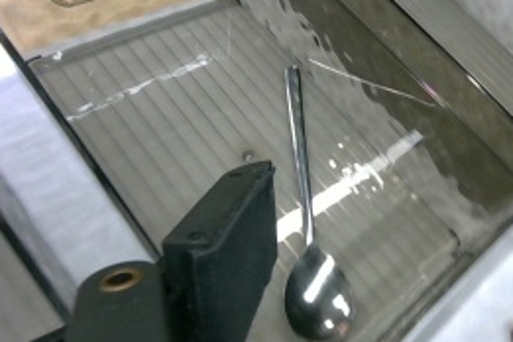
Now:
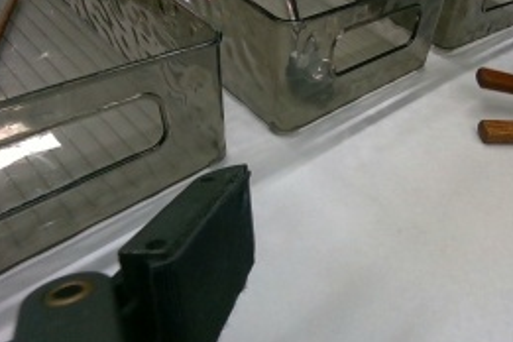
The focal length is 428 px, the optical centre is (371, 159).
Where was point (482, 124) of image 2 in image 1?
out of view
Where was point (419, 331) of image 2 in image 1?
out of view
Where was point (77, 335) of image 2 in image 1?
on the gripper
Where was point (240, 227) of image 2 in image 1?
on the gripper
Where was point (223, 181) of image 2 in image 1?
on the gripper
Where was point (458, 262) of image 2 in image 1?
out of view
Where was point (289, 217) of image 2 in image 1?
out of view
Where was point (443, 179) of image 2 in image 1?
out of view
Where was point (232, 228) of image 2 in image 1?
on the gripper
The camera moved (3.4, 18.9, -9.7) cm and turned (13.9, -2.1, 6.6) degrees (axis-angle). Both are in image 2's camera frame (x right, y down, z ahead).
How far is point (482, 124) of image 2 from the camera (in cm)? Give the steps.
Same point in image 1: out of view, so can't triangulate
Depth: about 29.1 cm
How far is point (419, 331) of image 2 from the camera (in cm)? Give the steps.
Same point in image 1: out of view, so can't triangulate
Depth: about 18.9 cm
